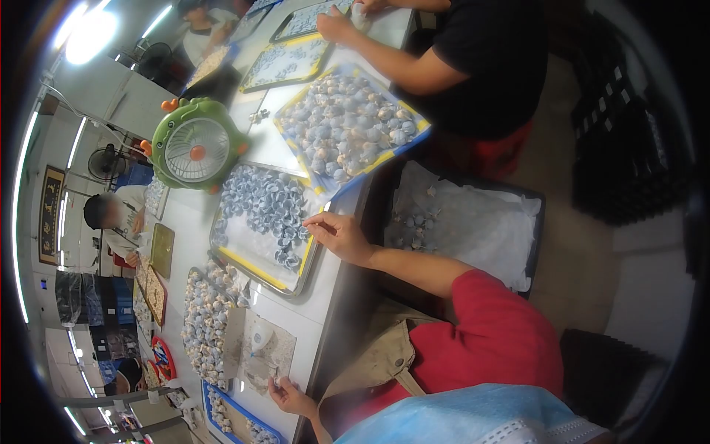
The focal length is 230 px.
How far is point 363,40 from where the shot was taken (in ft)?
1.321

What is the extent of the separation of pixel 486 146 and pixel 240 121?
86.3 centimetres

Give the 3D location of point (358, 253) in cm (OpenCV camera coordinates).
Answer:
(0.3, 5.1, 37.5)

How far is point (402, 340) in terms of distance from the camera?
11.80 inches

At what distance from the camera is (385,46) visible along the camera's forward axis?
0.402m

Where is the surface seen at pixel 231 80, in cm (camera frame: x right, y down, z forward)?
(-48.0, -54.2, 64.6)

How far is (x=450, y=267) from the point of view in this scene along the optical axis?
379 millimetres

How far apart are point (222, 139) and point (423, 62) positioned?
23.31 inches

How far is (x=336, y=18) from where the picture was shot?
0.400 metres

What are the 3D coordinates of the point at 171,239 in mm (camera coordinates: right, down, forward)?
(-771, 71, 710)

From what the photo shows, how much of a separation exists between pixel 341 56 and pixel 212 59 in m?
0.871

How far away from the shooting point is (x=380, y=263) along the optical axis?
38.1 cm

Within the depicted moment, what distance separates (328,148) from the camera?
43.8 cm

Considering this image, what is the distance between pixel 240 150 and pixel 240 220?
0.206 meters

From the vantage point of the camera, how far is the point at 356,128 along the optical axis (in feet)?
1.329

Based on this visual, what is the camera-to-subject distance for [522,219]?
1.705ft
